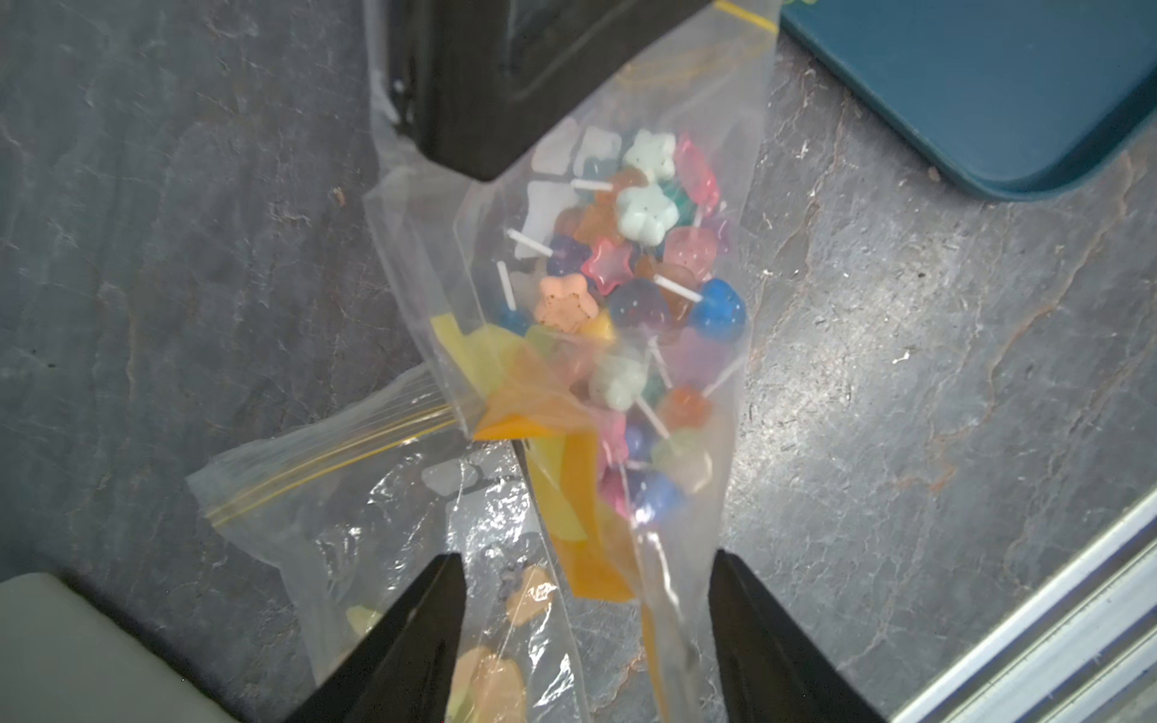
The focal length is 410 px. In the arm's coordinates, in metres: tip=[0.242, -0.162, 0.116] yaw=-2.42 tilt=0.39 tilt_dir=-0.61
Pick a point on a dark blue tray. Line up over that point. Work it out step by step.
Dark blue tray: at (1014, 86)
Where the gripper would land: (606, 439)
Error right in the image ~ 0.166 m
Error up in the image ~ 0.143 m
Image right, in the arm's axes = (cos(yaw), sin(yaw)) = (cos(-2.42), sin(-2.42)) = (-0.751, -0.661)
Image up, in the arm's axes = (-sin(yaw), cos(yaw)) = (0.661, -0.751)
Move = error right * image right + error up * image up = 0.166 * (-0.751, -0.661) + 0.143 * (0.661, -0.751) = (-0.030, -0.217) m
Goal = tip + move = (0.242, -0.162) + (-0.030, -0.217) = (0.212, -0.379) m
Length of the move = sqrt((-0.030)**2 + (-0.217)**2) = 0.219 m
Lined up before the move (within 0.02 m)? 0.219 >= 0.02, so no
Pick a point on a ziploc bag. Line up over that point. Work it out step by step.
Ziploc bag: at (343, 500)
Where the gripper would land: (606, 439)
Error right in the image ~ -0.144 m
Error up in the image ~ -0.036 m
Image right, in the arm's axes = (cos(yaw), sin(yaw)) = (cos(-2.42), sin(-2.42)) = (-0.751, -0.661)
Image up, in the arm's axes = (-sin(yaw), cos(yaw)) = (0.661, -0.751)
Move = error right * image right + error up * image up = -0.144 * (-0.751, -0.661) + (-0.036) * (0.661, -0.751) = (0.084, 0.122) m
Goal = tip + move = (0.242, -0.162) + (0.084, 0.122) = (0.326, -0.040) m
Length of the move = sqrt(0.084**2 + 0.122**2) = 0.148 m
Lined up before the move (within 0.02 m)? 0.148 >= 0.02, so no
